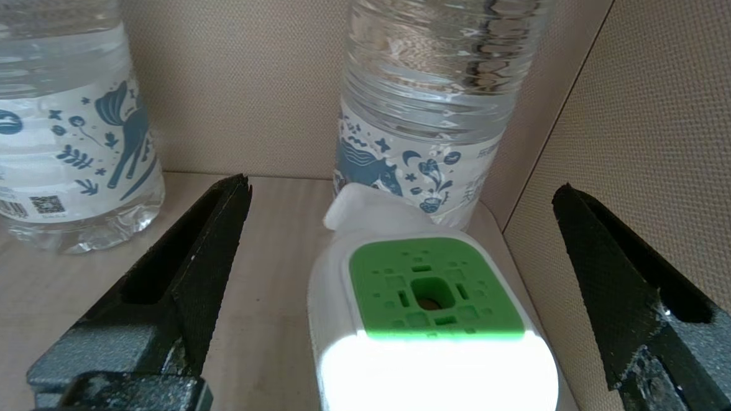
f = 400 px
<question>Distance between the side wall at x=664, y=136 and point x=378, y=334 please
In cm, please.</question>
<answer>11.6</answer>
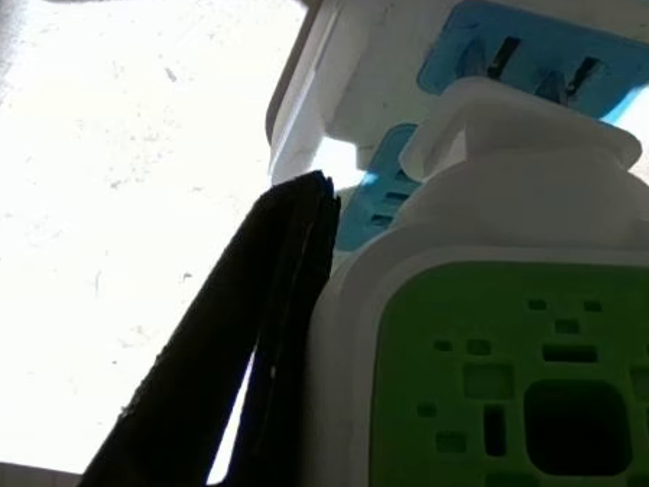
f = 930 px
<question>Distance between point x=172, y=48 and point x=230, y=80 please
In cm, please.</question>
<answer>1.2</answer>
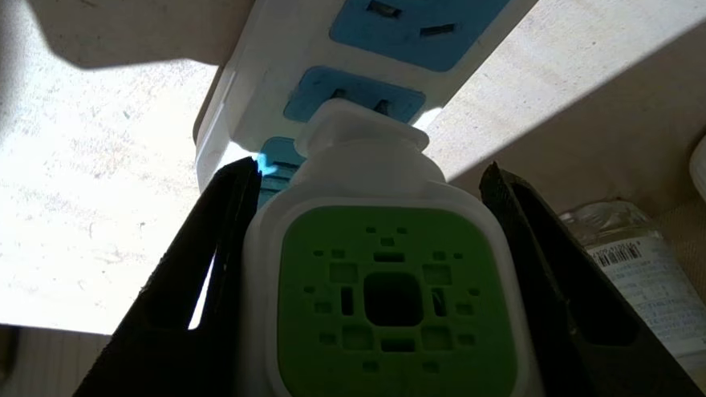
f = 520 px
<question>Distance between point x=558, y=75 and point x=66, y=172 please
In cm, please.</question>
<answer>17.5</answer>
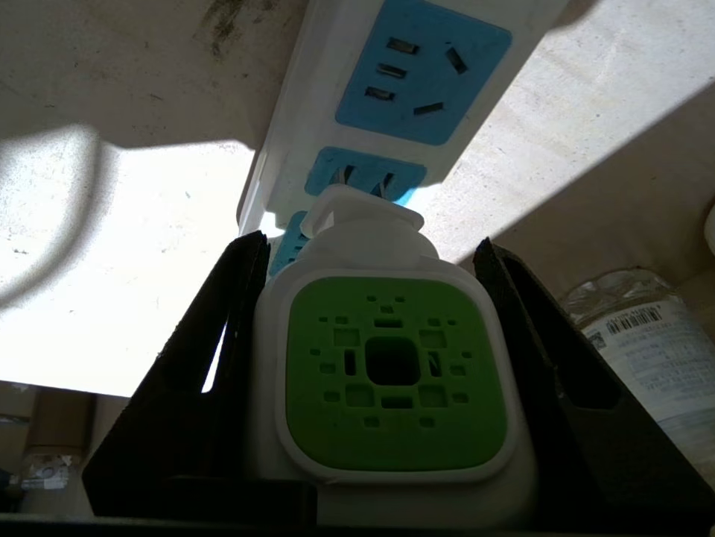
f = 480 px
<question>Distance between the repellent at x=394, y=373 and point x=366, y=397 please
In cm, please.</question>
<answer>1.1</answer>
